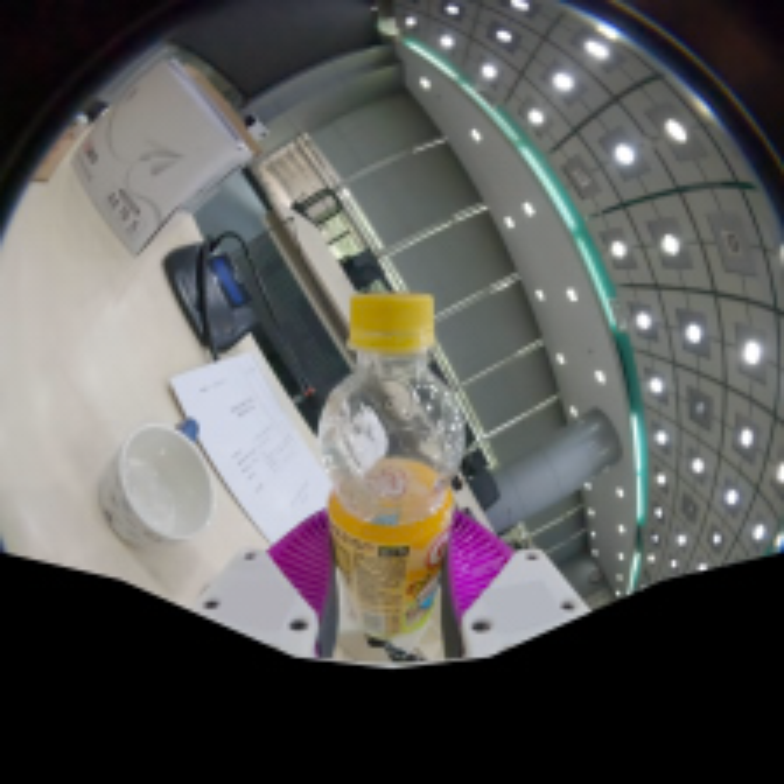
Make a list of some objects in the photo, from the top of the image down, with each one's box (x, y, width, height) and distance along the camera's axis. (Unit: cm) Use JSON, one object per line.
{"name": "white paper sheet", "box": [172, 354, 157, 188], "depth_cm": 38.8}
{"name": "white cup", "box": [98, 424, 116, 122], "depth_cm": 20.9}

